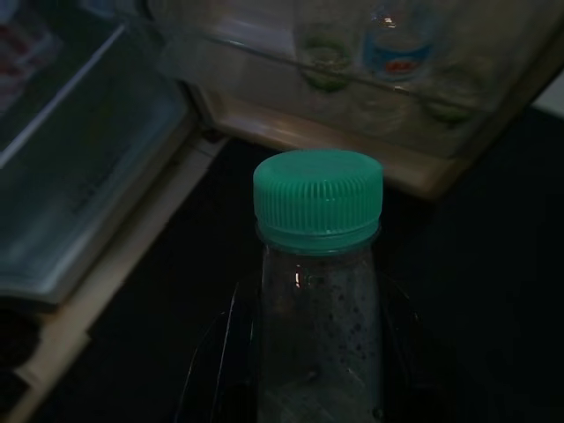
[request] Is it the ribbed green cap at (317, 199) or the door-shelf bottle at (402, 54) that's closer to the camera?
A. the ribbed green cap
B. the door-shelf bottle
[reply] A. the ribbed green cap
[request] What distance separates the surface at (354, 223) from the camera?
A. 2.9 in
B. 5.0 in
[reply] A. 2.9 in
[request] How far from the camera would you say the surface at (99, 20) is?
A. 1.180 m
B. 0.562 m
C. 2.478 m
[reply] B. 0.562 m
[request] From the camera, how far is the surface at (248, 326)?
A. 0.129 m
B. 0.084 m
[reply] B. 0.084 m
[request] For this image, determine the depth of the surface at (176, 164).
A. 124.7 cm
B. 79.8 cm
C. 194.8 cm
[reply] B. 79.8 cm
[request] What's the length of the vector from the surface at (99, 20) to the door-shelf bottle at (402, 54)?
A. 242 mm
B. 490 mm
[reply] B. 490 mm
